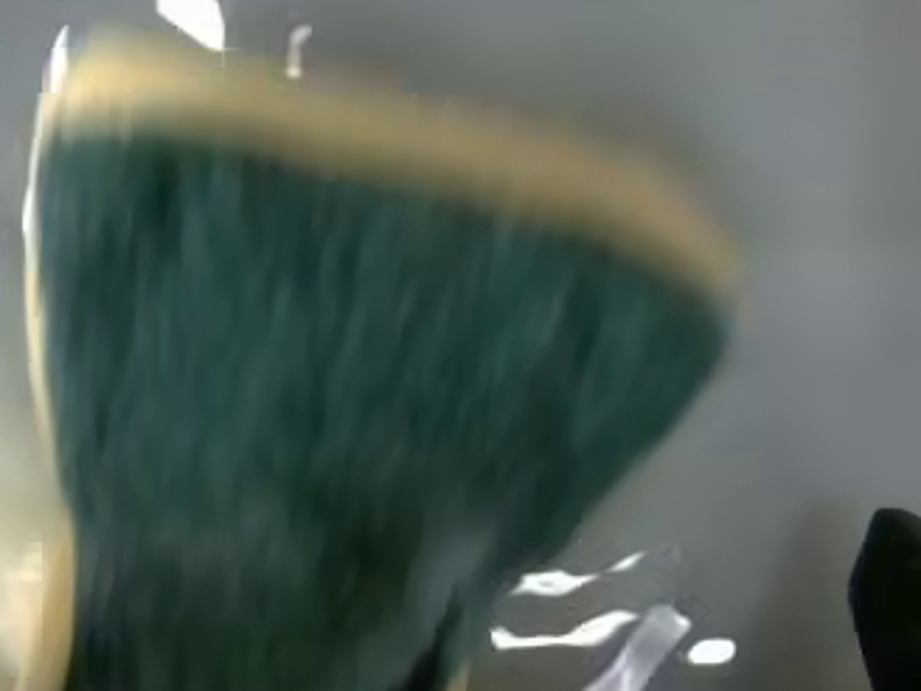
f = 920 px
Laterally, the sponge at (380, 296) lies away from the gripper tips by 1 millimetre to the left.
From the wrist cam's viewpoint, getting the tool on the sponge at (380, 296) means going up.
